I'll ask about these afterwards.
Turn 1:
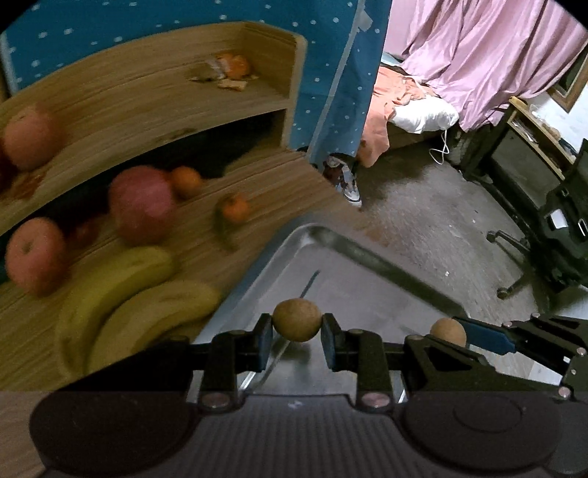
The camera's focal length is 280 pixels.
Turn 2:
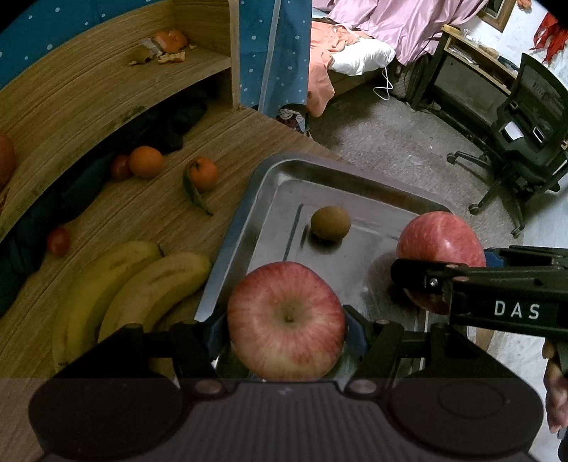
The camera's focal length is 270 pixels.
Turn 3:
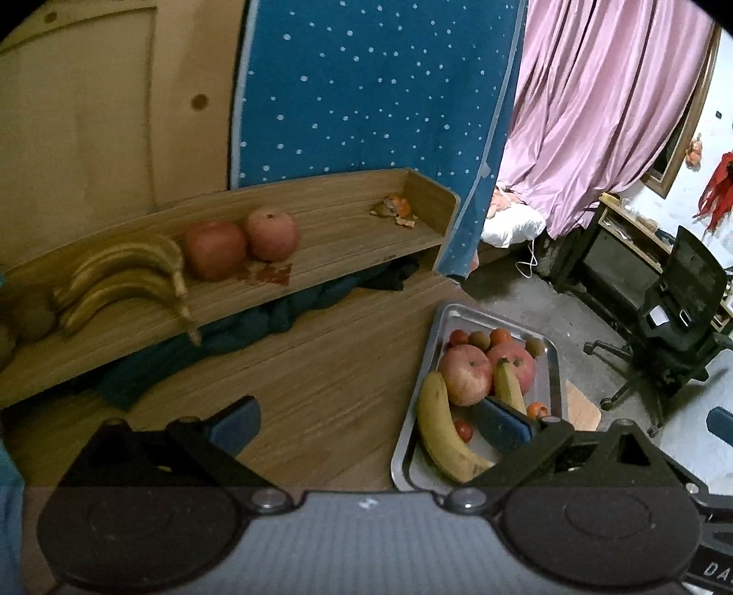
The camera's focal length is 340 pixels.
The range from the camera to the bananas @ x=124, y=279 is 28 centimeters.
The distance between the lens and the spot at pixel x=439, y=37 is 34 centimeters.
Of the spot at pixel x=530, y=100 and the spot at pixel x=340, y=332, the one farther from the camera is the spot at pixel x=530, y=100.
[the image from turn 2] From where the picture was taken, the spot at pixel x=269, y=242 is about 20 centimeters away.
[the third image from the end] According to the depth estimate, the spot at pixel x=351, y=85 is 35 centimeters from the camera.
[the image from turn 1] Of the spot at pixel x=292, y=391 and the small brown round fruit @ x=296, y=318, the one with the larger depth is the spot at pixel x=292, y=391.
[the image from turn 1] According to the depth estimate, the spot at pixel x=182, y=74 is 24 centimeters from the camera.
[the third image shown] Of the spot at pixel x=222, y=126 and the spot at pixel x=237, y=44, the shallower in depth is the spot at pixel x=237, y=44.
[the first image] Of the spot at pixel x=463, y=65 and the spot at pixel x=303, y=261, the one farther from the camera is the spot at pixel x=463, y=65.
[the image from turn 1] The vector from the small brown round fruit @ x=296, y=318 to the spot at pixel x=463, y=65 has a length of 212 centimeters.
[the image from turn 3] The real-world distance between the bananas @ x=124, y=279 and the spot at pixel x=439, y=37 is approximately 49 centimeters.
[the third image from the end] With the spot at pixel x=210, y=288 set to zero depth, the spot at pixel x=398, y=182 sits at 125 centimeters.
